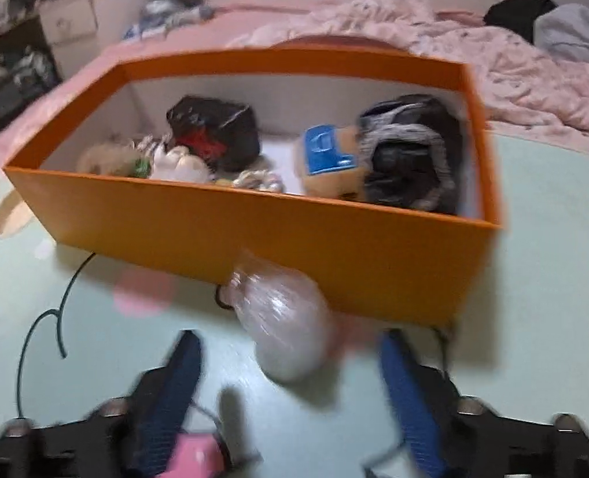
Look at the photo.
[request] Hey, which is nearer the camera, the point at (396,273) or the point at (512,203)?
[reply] The point at (396,273).
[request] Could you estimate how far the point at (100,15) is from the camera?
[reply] 1.151 m.
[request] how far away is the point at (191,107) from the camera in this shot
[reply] 0.223 m.
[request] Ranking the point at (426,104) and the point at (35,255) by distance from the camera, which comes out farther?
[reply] The point at (35,255).
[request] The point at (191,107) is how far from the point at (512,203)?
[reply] 0.218 m.
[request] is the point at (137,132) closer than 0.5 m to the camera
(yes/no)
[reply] Yes.
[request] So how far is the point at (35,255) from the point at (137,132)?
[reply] 0.129 m.
